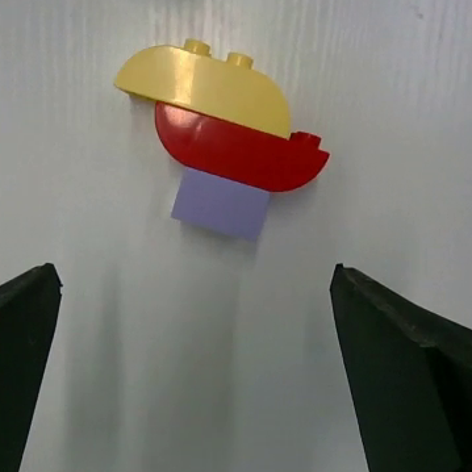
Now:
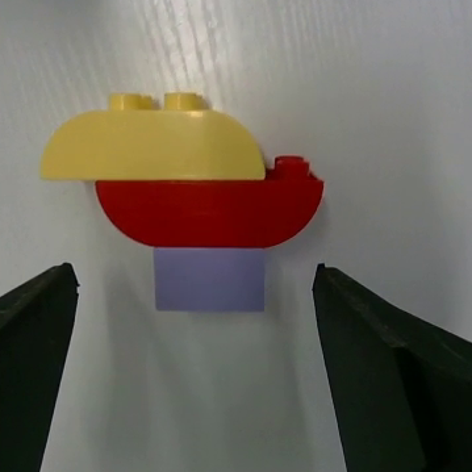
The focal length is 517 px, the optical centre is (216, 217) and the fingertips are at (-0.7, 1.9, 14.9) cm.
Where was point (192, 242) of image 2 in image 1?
[218, 171]
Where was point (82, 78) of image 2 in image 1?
[162, 23]
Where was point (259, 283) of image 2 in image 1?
[260, 218]
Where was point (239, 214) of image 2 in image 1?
[261, 160]
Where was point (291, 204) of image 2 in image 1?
[302, 163]
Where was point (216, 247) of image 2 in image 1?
[235, 180]
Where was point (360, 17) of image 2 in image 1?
[385, 48]
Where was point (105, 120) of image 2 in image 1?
[180, 56]
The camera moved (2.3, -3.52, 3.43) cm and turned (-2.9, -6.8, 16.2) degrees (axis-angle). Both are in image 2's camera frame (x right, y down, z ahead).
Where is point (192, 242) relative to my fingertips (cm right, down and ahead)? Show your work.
In image 1: (218, 171)
Lens distortion: small
With the camera's turn undone = (218, 171) rotated by (2.9, 6.8, -16.2) degrees = (262, 137)
Parallax in y = 137 − 242 = -105 px
Pixels from centre = 137 − 217 = -80 px
Depth = (focal length × move down − pixels from centre × move ahead) / parallax = (517 × (-3.52) − (-80) × 3.43) / (-105) = (-1819.84 − (-274.4)) / (-105) = -1545.44 / (-105) = 14.7 cm
Right of the camera = (x − centre x) × depth / focal length = (192 − 216) × 14.7 / 517 = -0.7 cm
Down from the camera = (y − centre y) × depth / focal length = (242 − 217) × 14.7 / 517 = 0.7 cm
From the fingertips = (right, down, depth) − fingertips = (-0.7, 0.7, 14.7) − (-0.7, 1.9, 14.9) = (0.0, -1.2, -0.2) cm
If I closed now, would that point be between the fingertips? maybe
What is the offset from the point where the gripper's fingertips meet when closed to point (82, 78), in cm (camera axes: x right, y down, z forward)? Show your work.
In image 1: (162, 23)
Lens distortion: small
With the camera's turn undone = (162, 23) rotated by (2.9, 6.8, -16.2) degrees = (166, 10)
Parallax in x = 166 − 82 = 84 px
Pixels from centre = 166 − 216 = -50 px
Depth = (focal length × move right − pixels from centre × move ahead) / parallax = (517 × 2.3 − (-50) × 3.43) / 84 = (1189.1 − (-171.5)) / 84 = 1360.6 / 84 = 16.2 cm
Right of the camera = (x − centre x) × depth / focal length = (82 − 216) × 16.2 / 517 = -4.2 cm
Down from the camera = (y − centre y) × depth / focal length = (78 − 217) × 16.2 / 517 = -4.4 cm
From the fingertips = (right, down, depth) − fingertips = (-4.2, -4.4, 16.2) − (-0.7, 1.9, 14.9) = (-3.5, -6.3, 1.3) cm
If I closed now, would that point be between the fingertips? no
